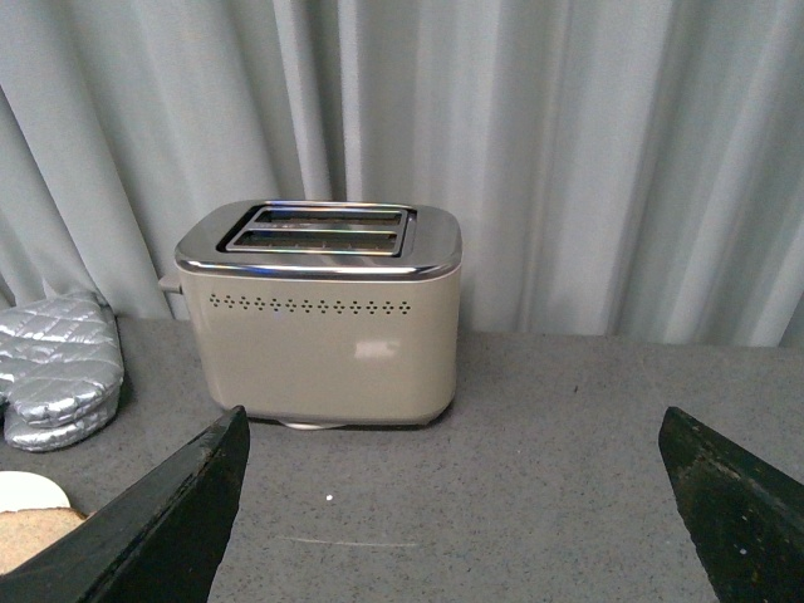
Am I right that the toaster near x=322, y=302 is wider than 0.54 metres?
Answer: nope
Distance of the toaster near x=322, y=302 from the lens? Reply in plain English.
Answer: Seen from the camera, the toaster near x=322, y=302 lies at a depth of 0.411 metres.
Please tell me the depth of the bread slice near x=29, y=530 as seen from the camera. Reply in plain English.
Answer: In this image, the depth of the bread slice near x=29, y=530 is roughly 0.389 metres.
